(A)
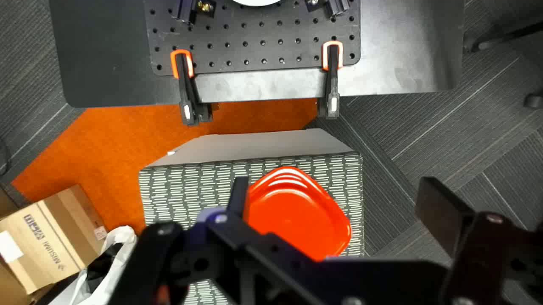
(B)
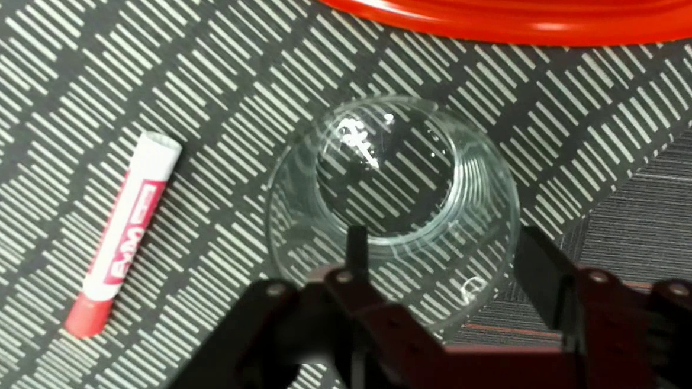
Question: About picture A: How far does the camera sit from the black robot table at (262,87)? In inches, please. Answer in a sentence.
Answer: Measured from the camera, the black robot table at (262,87) is 19.9 inches away.

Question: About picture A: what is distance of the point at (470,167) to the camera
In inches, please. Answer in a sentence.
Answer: The distance between the lens and the point at (470,167) is 49.4 inches.

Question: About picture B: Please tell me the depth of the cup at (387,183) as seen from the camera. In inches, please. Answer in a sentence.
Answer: The camera is separated from the cup at (387,183) by 8.4 inches.

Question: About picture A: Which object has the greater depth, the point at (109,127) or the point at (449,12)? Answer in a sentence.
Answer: Of the two, the point at (109,127) and the point at (449,12), the farther is the point at (109,127).

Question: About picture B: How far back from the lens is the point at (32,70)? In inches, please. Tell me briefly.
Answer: The point at (32,70) sits 8.6 inches from the camera.

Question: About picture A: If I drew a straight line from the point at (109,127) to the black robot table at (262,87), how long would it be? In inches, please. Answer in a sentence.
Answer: A straight line from the point at (109,127) to the black robot table at (262,87) would be 36.7 inches long.

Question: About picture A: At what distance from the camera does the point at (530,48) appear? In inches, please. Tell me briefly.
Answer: The camera depth at the point at (530,48) is 45.6 inches.

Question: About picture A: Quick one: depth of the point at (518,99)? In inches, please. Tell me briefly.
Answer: The depth of the point at (518,99) is 47.1 inches.

